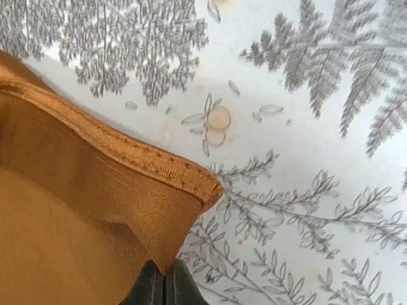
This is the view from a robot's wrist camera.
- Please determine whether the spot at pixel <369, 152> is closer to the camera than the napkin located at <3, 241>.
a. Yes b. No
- a
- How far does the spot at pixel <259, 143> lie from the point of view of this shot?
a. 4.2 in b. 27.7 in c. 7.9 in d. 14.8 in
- c
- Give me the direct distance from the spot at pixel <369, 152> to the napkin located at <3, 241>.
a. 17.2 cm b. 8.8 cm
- a
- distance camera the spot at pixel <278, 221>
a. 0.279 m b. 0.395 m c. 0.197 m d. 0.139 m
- c
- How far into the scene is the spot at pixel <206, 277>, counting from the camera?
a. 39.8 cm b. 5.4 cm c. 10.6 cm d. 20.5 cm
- d
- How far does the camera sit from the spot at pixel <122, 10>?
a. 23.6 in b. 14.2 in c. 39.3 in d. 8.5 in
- d
